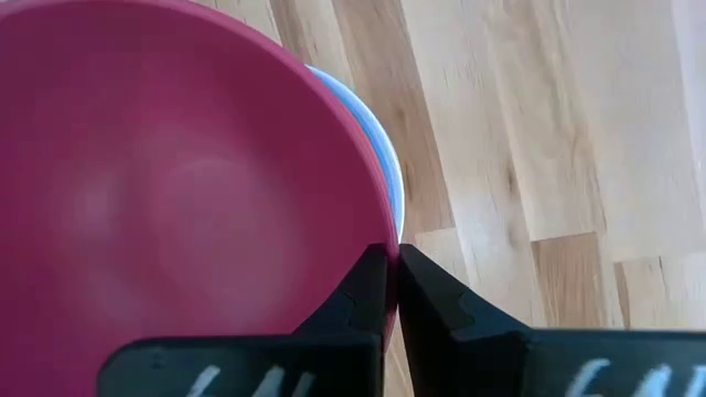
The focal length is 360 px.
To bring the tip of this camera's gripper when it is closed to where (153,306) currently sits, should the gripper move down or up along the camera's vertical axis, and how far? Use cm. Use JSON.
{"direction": "down", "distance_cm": 2.6}

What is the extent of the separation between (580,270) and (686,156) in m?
0.087

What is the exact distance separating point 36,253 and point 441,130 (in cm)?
21.4

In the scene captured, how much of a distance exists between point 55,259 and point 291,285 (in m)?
0.092

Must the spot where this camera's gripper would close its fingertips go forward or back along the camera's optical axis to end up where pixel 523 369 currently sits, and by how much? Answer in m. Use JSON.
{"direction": "back", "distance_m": 0.071}

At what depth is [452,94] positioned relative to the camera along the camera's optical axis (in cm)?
23.0

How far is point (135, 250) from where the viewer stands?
149 mm

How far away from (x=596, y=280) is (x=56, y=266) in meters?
0.284

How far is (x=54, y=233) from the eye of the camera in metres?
0.138

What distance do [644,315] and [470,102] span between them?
0.567 feet

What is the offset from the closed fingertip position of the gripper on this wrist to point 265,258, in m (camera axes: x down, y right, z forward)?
(0.006, -0.049, 0.038)

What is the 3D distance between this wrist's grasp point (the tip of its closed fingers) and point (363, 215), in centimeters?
1.9

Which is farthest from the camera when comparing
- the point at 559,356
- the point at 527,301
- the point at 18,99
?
the point at 527,301

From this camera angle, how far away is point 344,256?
0.424ft

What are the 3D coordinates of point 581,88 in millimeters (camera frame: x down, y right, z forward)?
(-65, 130, 208)

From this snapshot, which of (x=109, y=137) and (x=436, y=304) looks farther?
(x=109, y=137)

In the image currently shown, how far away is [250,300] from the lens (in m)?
0.149

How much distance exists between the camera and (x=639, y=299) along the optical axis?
0.727 feet

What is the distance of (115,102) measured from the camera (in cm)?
12.7

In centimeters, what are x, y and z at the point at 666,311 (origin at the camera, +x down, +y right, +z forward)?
(6.9, 18.9, 21.9)

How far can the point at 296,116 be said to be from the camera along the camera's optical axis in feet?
0.399

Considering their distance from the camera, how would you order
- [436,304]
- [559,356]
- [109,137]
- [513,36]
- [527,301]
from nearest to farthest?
[559,356] → [436,304] → [109,137] → [513,36] → [527,301]

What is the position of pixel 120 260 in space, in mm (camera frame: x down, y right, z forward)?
(25, -99, 148)

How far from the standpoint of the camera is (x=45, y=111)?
0.397 feet

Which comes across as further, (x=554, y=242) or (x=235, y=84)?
(x=554, y=242)

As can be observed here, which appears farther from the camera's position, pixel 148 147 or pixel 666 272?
pixel 666 272

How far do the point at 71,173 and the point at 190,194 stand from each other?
43 mm
